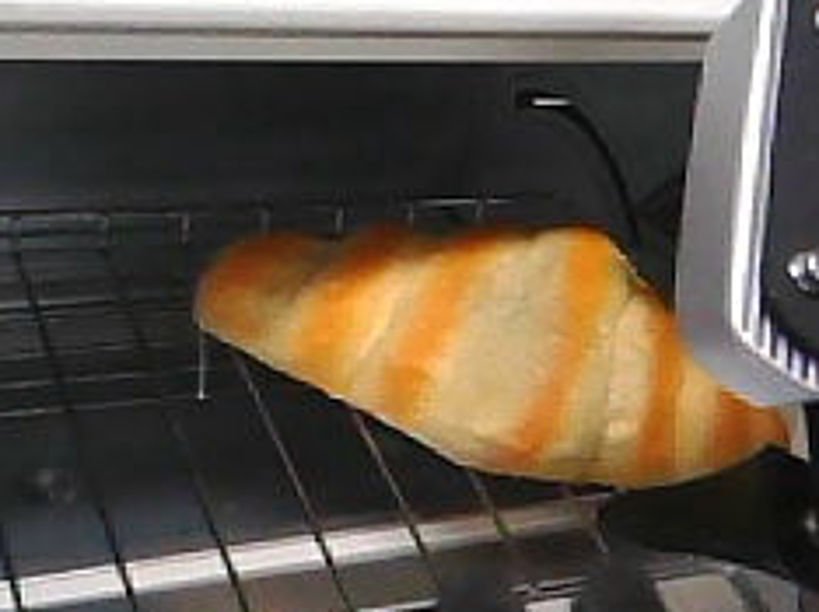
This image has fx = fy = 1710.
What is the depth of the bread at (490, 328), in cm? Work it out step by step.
Real size ≈ 6.1 cm
Endpoints: (490, 229), (490, 470)
Size in the image = 470 - 229 = 241 px
Distance from the camera = focal length * real size / size in the image = 1710 * 6.1 / 241 = 43.3 cm
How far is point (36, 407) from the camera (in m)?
0.493
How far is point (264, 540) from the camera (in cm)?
44.8
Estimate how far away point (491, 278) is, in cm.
42.6
